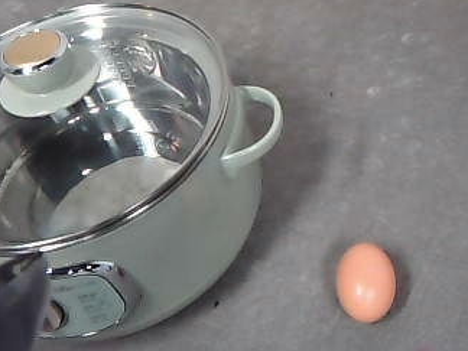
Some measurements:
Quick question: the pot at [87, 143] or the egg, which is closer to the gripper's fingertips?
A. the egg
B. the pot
A
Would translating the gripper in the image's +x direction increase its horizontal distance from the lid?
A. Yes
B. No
A
